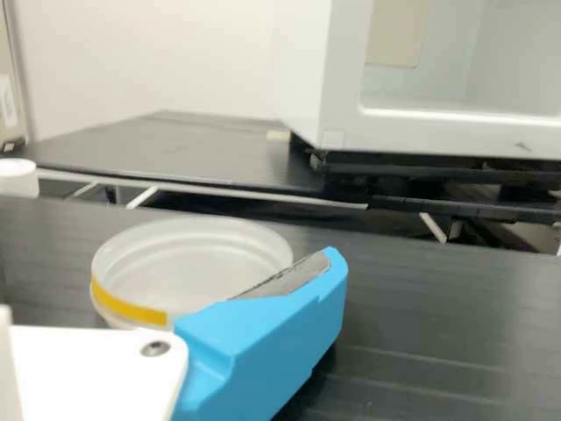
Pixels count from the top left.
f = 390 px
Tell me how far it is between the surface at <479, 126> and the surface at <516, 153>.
4.6 cm
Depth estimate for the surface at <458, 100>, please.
60.1 cm
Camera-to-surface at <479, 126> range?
36.1 cm
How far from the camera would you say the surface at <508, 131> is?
36.3 cm
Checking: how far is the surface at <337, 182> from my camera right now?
38.9 cm
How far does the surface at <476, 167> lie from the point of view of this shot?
38.5 cm
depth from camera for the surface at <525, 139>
36.6 cm
